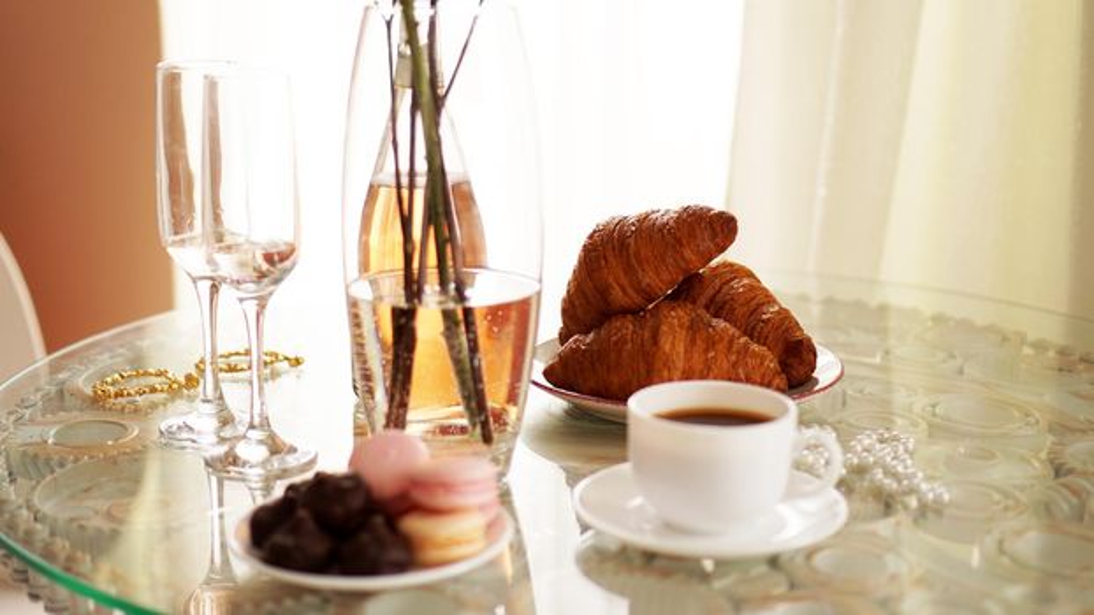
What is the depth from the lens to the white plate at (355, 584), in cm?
78.1
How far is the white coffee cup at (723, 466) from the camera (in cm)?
84.2
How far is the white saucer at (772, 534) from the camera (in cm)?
87.3
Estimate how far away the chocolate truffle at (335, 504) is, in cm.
79.5
